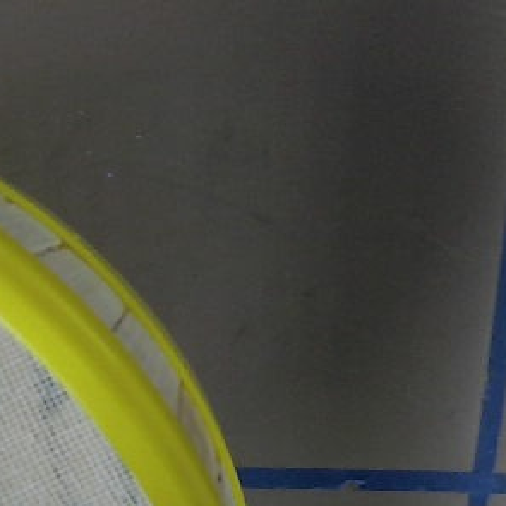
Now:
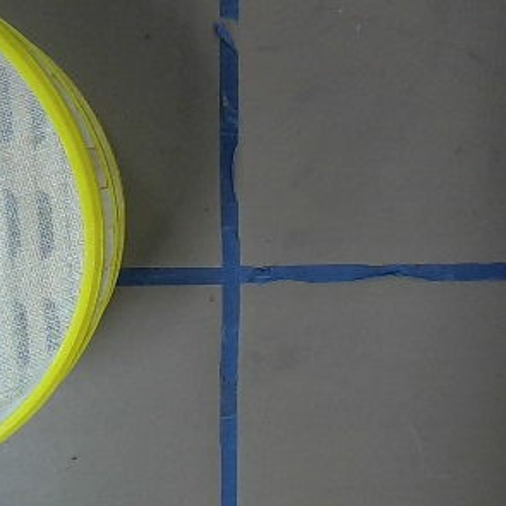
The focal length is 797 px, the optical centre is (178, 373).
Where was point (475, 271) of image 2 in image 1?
[265, 477]
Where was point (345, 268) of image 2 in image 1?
hidden
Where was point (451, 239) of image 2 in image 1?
[234, 437]
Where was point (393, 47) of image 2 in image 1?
[155, 201]
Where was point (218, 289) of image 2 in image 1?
out of view
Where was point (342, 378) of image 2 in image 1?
out of view
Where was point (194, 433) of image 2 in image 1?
out of view
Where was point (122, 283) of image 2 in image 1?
out of view
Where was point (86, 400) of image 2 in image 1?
out of view
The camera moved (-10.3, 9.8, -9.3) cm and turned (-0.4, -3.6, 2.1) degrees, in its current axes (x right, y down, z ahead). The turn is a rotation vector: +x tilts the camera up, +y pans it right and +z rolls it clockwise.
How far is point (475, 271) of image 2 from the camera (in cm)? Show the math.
In image 1: (265, 477)
Lens distortion: small
With the camera's turn undone = (265, 477) rotated by (0.4, 3.6, -2.1) degrees = (320, 468)
Disparity in y = 468 - 271 = 197 px
Pixels from centre = 468 - 373 = 95 px
Depth = (focal length × move down - pixels from centre × move ahead) / disparity = (797 × 9.8 - 95 × (-9.3)) / 197 = (7810.6 - (-883.5)) / 197 = 8694.1 / 197 = 44.1 cm
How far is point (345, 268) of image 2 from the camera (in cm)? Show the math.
In image 1: hidden, so can't triangulate
Depth by eye ≈ 44.1 cm
